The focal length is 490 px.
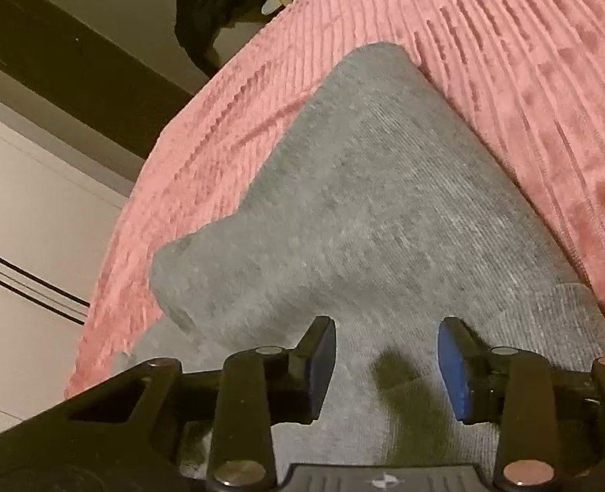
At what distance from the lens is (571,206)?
5.98 inches

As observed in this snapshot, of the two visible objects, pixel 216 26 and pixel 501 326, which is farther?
pixel 216 26

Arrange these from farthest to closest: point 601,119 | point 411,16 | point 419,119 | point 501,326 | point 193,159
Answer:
point 193,159 → point 411,16 → point 419,119 → point 601,119 → point 501,326

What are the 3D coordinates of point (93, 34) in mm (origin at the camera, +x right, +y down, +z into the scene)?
(-1257, -1168, 2404)

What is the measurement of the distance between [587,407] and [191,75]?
281.9cm

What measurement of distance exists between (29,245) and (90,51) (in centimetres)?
162.8

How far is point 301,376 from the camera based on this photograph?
9.9 cm

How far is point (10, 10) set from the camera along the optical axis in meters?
2.27

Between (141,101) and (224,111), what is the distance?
8.490ft

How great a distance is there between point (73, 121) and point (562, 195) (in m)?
3.39

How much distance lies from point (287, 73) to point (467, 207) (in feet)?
0.97

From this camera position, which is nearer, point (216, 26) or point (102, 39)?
point (216, 26)

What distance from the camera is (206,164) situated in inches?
18.89

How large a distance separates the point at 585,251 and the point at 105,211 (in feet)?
5.42

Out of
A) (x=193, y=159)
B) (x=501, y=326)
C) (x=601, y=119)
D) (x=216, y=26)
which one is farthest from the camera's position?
(x=216, y=26)

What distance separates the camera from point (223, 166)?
436mm

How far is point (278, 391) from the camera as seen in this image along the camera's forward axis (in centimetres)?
9.7

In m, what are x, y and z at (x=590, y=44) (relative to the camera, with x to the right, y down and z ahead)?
(0.122, -0.087, 0.168)

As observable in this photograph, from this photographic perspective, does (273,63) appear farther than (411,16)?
Yes

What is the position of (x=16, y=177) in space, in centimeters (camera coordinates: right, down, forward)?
(-97.7, -20.6, 140.7)

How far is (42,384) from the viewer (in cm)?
131.2

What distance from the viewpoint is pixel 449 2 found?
268 millimetres

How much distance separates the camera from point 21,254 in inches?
53.74
